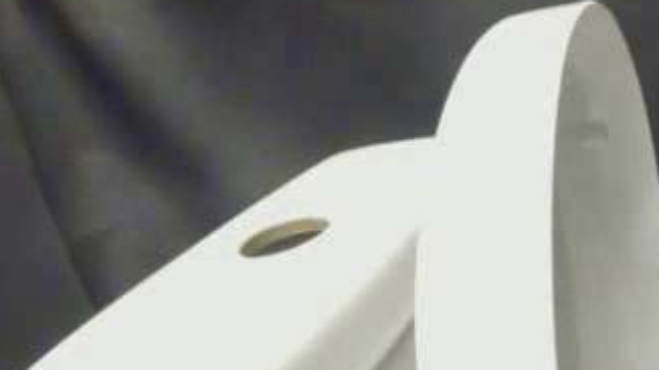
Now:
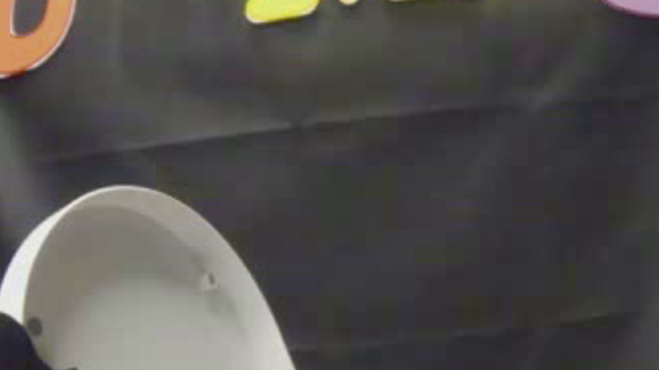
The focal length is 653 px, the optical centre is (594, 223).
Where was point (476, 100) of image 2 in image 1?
out of view
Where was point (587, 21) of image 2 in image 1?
out of view
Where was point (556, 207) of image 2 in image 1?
out of view
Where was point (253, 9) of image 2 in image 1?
out of view
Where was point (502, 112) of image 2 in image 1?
out of view
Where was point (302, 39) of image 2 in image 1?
out of view
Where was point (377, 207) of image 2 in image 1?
[632, 13]
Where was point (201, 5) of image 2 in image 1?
out of view
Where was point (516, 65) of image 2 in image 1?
out of view
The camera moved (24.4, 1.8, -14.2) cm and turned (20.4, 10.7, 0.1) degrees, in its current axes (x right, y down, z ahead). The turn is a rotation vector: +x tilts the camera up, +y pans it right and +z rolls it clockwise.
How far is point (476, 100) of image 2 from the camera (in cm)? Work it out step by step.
In image 1: out of view, so can't triangulate
Depth ≈ 101.1 cm
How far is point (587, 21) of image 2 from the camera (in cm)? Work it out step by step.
In image 1: out of view, so can't triangulate
Depth ≈ 100.5 cm
